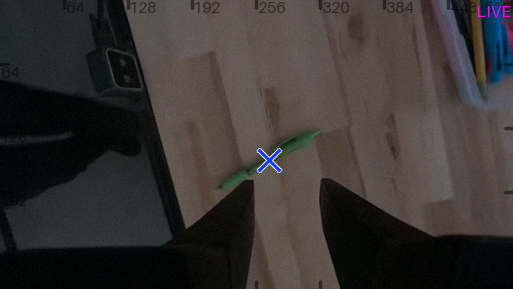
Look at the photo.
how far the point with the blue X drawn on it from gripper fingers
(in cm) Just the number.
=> 19.2
